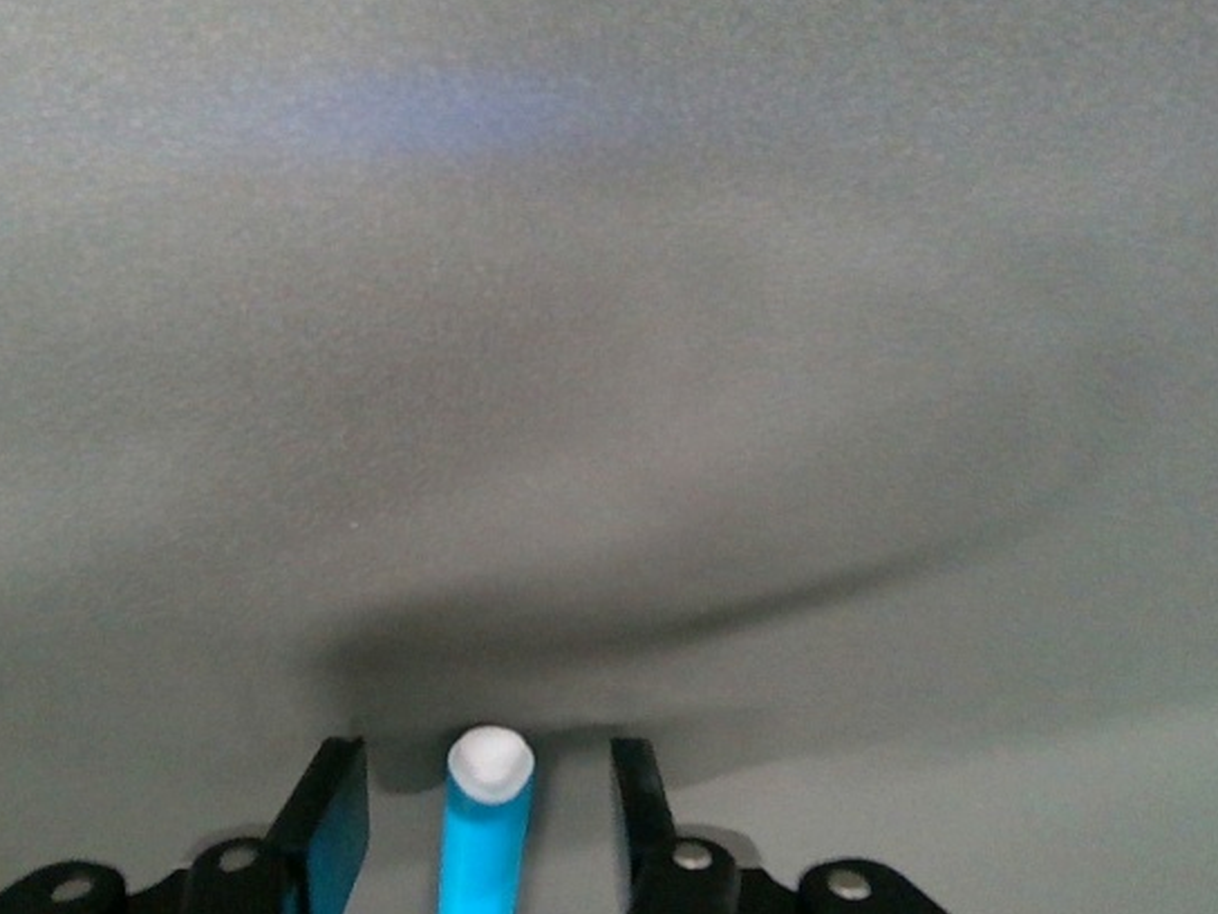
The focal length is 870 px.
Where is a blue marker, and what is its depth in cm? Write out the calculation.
Location: (491, 762)
Endpoints: (442, 874), (518, 879)
Size in pixels = √((518 − 442)² + (879 − 874)²) = 76 px
Real size ≈ 1.4 cm
Depth = focal length × real size ÷ size in pixels = 870 × 1.4 ÷ 76 = 16.0 cm
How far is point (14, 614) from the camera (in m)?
0.14
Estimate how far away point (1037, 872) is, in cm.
18.1
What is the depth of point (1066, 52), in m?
0.10
